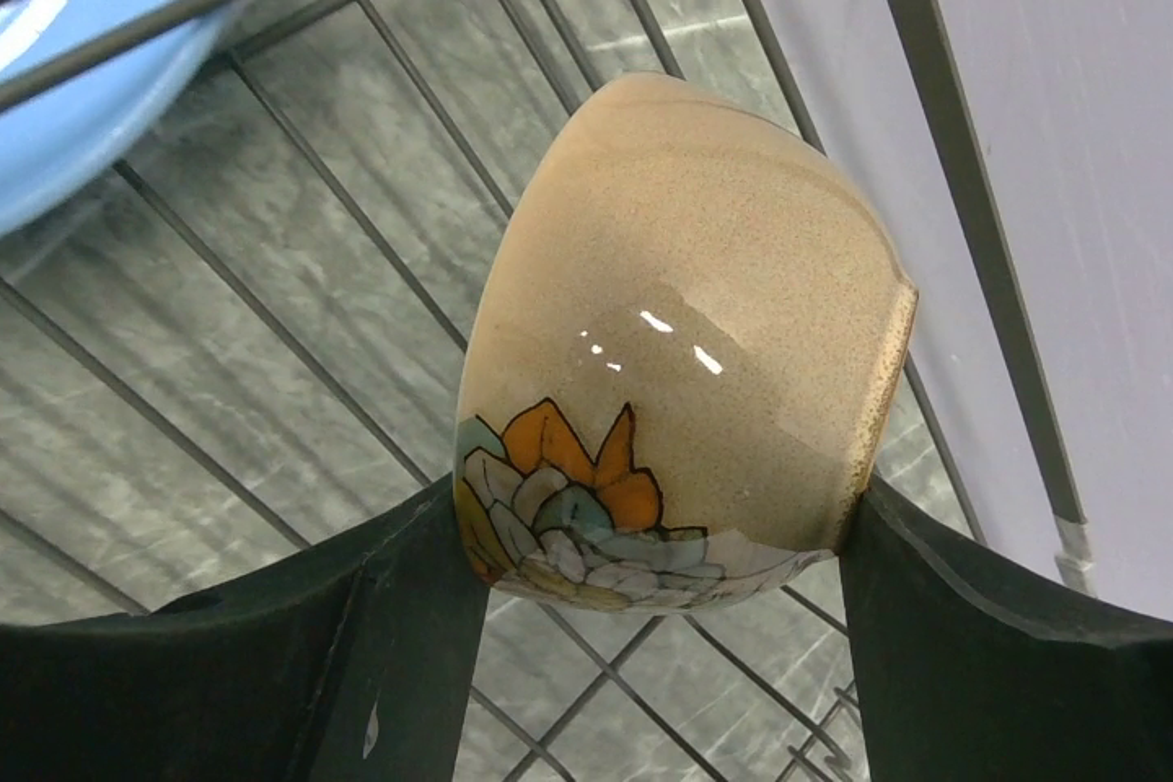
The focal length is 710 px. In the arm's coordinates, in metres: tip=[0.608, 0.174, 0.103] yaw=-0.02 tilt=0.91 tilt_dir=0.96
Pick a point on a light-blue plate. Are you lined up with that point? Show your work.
Light-blue plate: at (59, 137)
Where the gripper would land if lowered vertically: (666, 476)
Error right in the picture: about -0.094 m
Error up in the picture: about 0.064 m
Picture right, in the arm's axes = (cos(yaw), sin(yaw)) = (cos(-0.02), sin(-0.02)) = (1.000, -0.020)
Picture up, in the arm's axes = (-sin(yaw), cos(yaw)) = (0.020, 1.000)
Move = error right * picture right + error up * picture up = -0.094 * (1.000, -0.020) + 0.064 * (0.020, 1.000) = (-0.093, 0.066) m
Target = tip + move = (0.608, 0.174) + (-0.093, 0.066) = (0.515, 0.240) m
Distance to move = sqrt((-0.093)^2 + 0.066^2) = 0.114 m
Lined up (within 0.02 m)? 0.114 >= 0.02, so no
